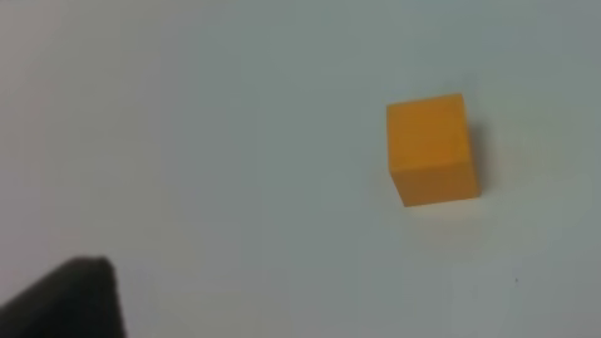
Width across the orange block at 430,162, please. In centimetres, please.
3.5 centimetres
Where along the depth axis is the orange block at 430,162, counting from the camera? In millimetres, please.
320 millimetres
